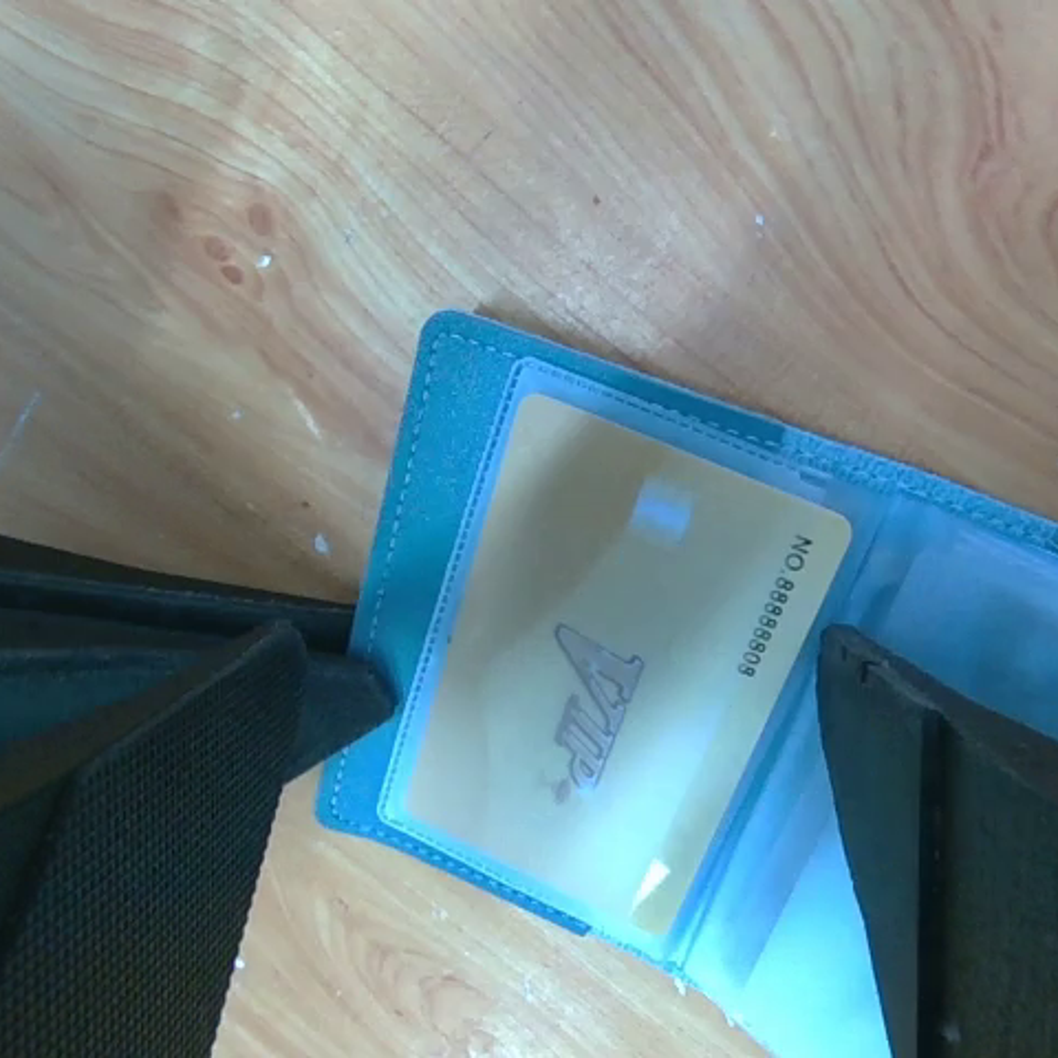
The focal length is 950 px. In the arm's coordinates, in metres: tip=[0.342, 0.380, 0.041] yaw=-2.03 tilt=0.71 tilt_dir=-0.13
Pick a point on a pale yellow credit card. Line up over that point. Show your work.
Pale yellow credit card: pixel (655, 563)
Where the gripper would land: (575, 632)
Error right in the image ≈ 0.013 m
Error up in the image ≈ 0.013 m
Image right, in the arm's axes = (cos(yaw), sin(yaw)) = (cos(-2.03), sin(-2.03)) = (-0.443, -0.896)
Image up, in the arm's axes = (-sin(yaw), cos(yaw)) = (0.896, -0.443)
Move = error right × image right + error up × image up = 0.013 × (-0.443, -0.896) + 0.013 × (0.896, -0.443) = (0.006, -0.017) m
Target = tip + move = (0.342, 0.380) + (0.006, -0.017) = (0.348, 0.363) m
Distance to move = √(0.006² + (-0.017)²) = 0.018 m
Lined up to begin with (within 0.02 m)? 0.018 < 0.02, so yes
